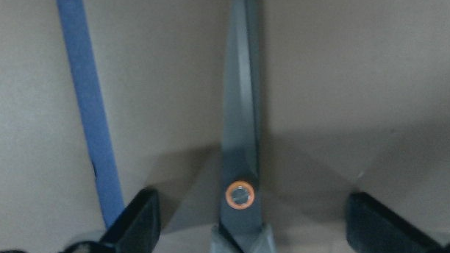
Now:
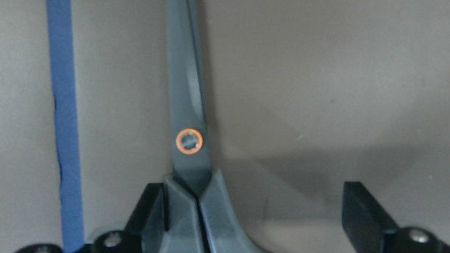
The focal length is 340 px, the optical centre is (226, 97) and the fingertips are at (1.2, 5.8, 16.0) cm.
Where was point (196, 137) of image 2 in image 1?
[248, 192]
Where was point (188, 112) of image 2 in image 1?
[241, 163]
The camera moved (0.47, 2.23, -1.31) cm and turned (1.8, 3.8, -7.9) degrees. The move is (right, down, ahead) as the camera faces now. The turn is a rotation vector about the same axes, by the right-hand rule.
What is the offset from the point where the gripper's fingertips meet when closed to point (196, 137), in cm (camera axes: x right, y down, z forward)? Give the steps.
Match in image 1: (248, 192)
Lens distortion: small
Without the rotation = (248, 192) rotated by (-1.8, -3.8, 7.9) degrees = (211, 204)
Shift in y = 204 - 137 = 67 px
Pixels from centre = 204 - 97 = 107 px
Depth = (focal length * move down - pixels from centre * move ahead) / shift = (340 * 2.23 - 107 * (-1.31)) / 67 = (758.2 - (-140.17)) / 67 = 898.37 / 67 = 13.4 cm
Right of the camera = (x - centre x) * depth / focal length = (196 - 226) * 13.4 / 340 = -1.2 cm
Down from the camera = (y - centre y) * depth / focal length = (137 - 97) * 13.4 / 340 = 1.6 cm
From the fingertips = (right, down, depth) - fingertips = (-1.2, 1.6, 13.4) - (1.2, 5.8, 16.0) = (-2.4, -4.2, -2.6) cm
If I closed now, would that point be between the fingertips? no
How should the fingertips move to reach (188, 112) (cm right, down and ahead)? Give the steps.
Match in image 1: (241, 163)
Lens distortion: small
Without the rotation = (241, 163) rotated by (-1.8, -3.8, 7.9) degrees = (209, 174)
Shift in y = 174 - 112 = 62 px
Pixels from centre = 174 - 97 = 77 px
Depth = (focal length * move down - pixels from centre * move ahead) / shift = (340 * 2.23 - 77 * (-1.31)) / 62 = (758.2 - (-100.87)) / 62 = 859.07 / 62 = 13.9 cm
Right of the camera = (x - centre x) * depth / focal length = (188 - 226) * 13.9 / 340 = -1.6 cm
Down from the camera = (y - centre y) * depth / focal length = (112 - 97) * 13.9 / 340 = 0.6 cm
From the fingertips = (right, down, depth) - fingertips = (-1.6, 0.6, 13.9) - (1.2, 5.8, 16.0) = (-2.8, -5.2, -2.1) cm
If I closed now, would that point be between the fingertips? no
